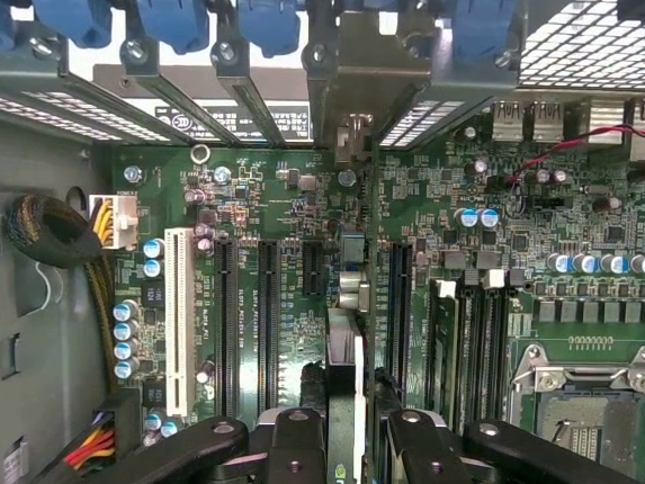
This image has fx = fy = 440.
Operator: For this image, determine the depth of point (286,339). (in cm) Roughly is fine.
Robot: Relative to the camera, point (286,339) sits at a depth of 21 cm.
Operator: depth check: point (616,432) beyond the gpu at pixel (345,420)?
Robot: yes
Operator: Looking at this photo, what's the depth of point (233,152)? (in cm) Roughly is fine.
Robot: Point (233,152) is at a depth of 21 cm.
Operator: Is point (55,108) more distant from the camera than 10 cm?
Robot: yes
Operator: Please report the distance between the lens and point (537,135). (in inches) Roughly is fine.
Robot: The camera sees point (537,135) at a depth of 8 in.
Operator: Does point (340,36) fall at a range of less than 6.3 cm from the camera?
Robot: no
